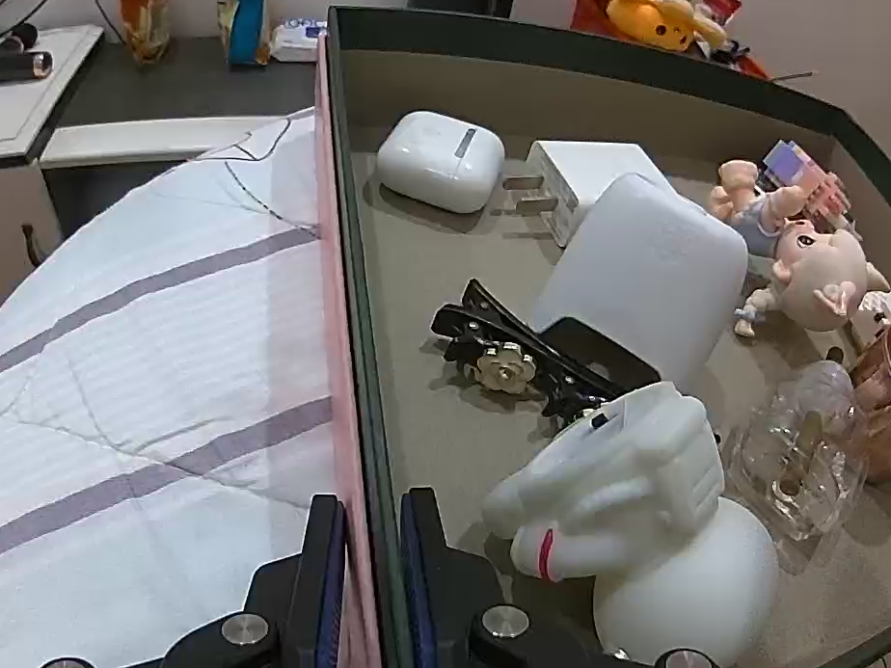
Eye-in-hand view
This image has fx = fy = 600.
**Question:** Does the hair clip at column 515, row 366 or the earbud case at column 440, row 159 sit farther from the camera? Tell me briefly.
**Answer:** The earbud case.

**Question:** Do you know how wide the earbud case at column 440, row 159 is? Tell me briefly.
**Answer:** Looks like 0.043 m.

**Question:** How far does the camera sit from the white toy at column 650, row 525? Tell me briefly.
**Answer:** Maybe 0.105 m.

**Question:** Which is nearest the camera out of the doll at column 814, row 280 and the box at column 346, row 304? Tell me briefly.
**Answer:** Closer: the box

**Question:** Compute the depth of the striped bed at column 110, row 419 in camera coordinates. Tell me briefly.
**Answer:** 0.151 m or so.

